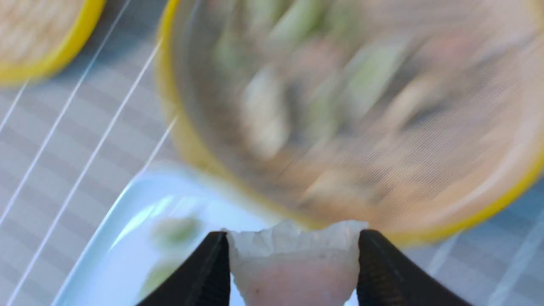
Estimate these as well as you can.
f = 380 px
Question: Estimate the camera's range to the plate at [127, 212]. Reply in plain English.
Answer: The depth is 31.6 cm.

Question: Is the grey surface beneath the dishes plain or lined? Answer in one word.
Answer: Lined

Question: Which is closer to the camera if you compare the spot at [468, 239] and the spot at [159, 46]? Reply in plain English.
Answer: The spot at [468, 239], by the look of it.

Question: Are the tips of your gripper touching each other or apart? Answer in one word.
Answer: Apart

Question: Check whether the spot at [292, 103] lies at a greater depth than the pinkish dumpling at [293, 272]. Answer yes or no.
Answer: yes

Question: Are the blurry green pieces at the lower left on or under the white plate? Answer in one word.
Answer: On

